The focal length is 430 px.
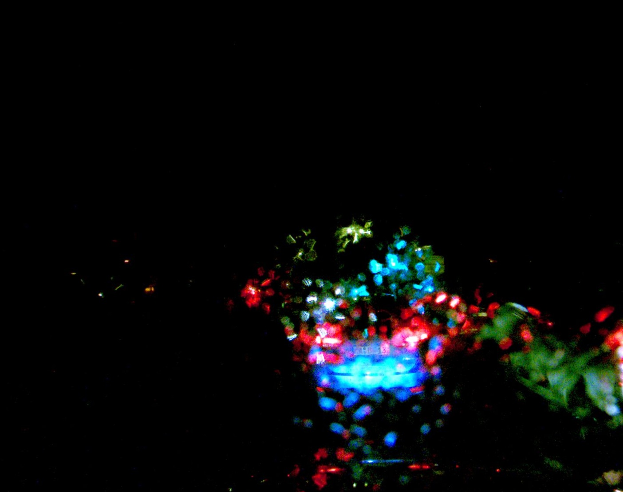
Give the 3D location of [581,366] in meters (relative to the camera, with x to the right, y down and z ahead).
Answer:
(2.39, 1.04, 3.40)

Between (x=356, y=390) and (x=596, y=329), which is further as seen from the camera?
(x=356, y=390)

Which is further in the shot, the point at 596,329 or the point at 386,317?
the point at 386,317

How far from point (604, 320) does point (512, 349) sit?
3.05 metres

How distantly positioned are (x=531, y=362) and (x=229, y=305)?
1088 inches

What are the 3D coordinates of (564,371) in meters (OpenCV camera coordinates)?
(2.77, 1.33, 4.23)

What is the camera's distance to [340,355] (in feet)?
17.4

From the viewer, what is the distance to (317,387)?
5.17 meters

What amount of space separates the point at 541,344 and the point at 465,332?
9790 mm

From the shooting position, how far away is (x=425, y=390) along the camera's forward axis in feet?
16.5

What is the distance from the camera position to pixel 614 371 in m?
3.16

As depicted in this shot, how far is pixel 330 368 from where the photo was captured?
5.31 m

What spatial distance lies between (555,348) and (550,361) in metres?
0.23

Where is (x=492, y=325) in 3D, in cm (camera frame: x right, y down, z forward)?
(629, 266, 1406)

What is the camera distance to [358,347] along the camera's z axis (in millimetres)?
5259

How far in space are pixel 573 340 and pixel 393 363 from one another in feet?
6.94

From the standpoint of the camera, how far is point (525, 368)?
18.4 feet

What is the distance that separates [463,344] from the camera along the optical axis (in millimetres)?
14098

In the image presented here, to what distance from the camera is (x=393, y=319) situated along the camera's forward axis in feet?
17.3

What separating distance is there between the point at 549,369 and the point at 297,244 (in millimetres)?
10326
